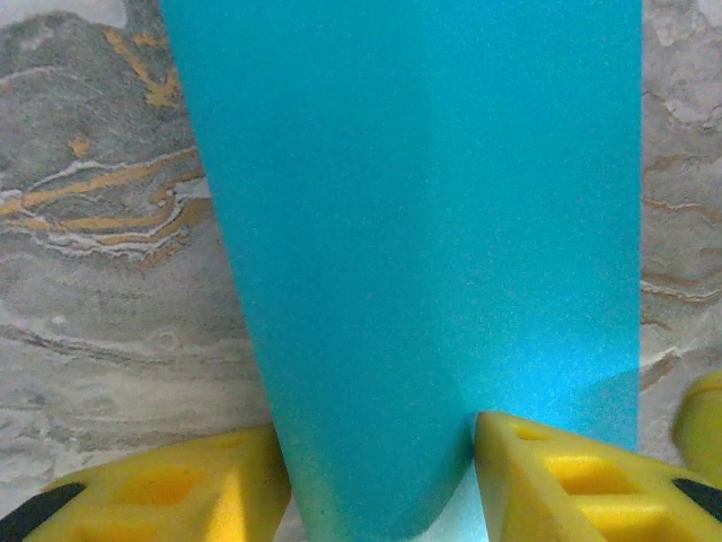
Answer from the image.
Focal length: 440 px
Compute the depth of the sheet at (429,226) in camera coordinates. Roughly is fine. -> About 8 centimetres.
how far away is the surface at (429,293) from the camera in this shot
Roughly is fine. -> 8 centimetres, roughly.
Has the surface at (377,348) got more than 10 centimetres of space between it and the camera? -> no
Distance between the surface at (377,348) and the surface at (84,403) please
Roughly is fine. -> My estimate is 5 centimetres.
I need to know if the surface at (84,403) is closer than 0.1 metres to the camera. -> yes
